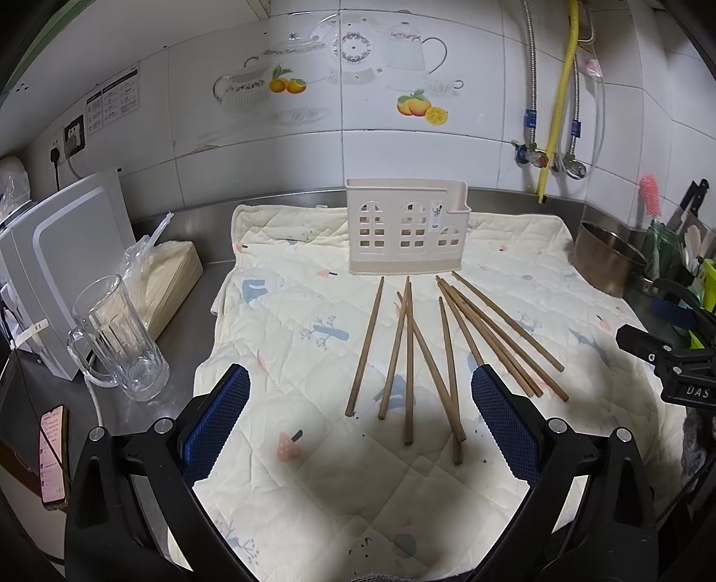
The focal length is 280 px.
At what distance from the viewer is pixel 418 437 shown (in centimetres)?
21.6

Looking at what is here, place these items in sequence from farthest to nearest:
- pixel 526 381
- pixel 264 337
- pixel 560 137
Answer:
pixel 560 137
pixel 264 337
pixel 526 381

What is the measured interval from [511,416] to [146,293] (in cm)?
44.7

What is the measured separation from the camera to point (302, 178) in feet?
1.553

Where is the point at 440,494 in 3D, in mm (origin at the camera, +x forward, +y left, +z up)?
(170, -64, -165)

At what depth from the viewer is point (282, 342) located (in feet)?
1.036

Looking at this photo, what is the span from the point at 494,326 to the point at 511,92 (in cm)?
47.8

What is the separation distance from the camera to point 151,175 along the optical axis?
0.408 meters

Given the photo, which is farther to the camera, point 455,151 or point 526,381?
point 455,151

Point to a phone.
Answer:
[53, 456]

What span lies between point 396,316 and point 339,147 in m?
0.316

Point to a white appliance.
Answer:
[58, 264]

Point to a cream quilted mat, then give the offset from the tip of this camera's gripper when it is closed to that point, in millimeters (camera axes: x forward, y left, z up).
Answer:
(313, 286), offset (284, 72, 38)

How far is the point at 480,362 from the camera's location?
278mm

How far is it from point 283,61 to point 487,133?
1.354 ft

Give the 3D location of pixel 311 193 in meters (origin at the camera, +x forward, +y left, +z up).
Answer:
(0.465, 0.087, 0.169)

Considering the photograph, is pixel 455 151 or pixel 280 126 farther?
pixel 455 151

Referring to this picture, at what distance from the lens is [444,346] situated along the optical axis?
1.016 ft

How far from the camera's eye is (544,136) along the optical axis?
1.468ft

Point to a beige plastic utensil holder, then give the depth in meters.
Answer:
(405,226), 0.397 meters

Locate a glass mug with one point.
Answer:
(119, 340)

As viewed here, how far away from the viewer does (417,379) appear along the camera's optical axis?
0.891 feet
